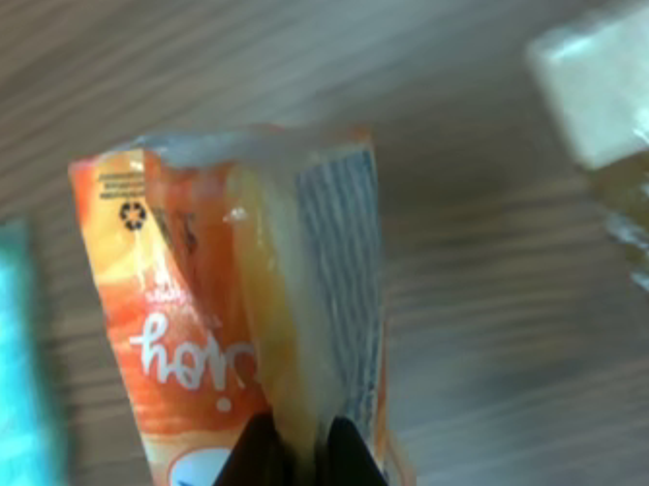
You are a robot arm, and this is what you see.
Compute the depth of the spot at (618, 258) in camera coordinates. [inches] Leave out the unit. 9.2
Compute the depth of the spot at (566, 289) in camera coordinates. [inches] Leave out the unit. 9.4
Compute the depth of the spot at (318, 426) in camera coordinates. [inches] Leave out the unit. 3.4
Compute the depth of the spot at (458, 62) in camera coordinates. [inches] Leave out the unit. 8.8
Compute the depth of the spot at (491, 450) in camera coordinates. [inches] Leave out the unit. 10.2
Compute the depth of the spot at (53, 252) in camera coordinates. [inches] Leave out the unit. 10.5
